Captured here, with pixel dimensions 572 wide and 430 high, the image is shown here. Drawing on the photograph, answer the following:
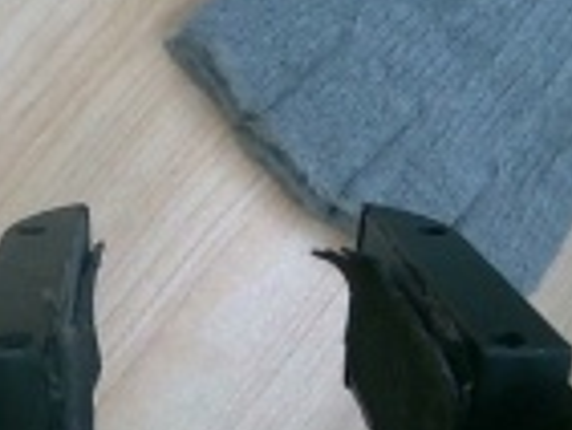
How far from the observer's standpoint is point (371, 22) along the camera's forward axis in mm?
198

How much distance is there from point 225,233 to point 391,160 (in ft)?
0.13

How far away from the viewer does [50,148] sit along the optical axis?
175 millimetres

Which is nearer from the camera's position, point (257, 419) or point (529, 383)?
point (529, 383)

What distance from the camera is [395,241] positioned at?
10.2cm

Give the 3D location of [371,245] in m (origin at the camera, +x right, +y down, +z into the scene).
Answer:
(0.010, 0.004, 0.107)

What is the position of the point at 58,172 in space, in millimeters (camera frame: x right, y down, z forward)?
(-46, -9, 175)

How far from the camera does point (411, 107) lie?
200mm

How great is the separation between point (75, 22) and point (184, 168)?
3.7cm

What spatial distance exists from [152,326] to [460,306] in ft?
0.33

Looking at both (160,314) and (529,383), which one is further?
(160,314)

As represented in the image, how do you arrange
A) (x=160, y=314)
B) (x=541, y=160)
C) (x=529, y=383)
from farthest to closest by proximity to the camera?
(x=541, y=160), (x=160, y=314), (x=529, y=383)

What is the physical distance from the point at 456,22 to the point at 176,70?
0.206 ft

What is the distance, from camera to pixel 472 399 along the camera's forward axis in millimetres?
79

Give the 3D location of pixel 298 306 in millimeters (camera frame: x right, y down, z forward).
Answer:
(2, 20, 189)

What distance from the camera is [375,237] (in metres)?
0.11

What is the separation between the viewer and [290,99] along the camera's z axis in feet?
0.62

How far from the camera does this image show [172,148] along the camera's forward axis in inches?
7.25

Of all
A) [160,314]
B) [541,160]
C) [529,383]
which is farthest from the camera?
[541,160]

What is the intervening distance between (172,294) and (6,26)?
6.4cm

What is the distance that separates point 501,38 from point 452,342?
136 millimetres

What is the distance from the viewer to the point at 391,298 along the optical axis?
0.10m
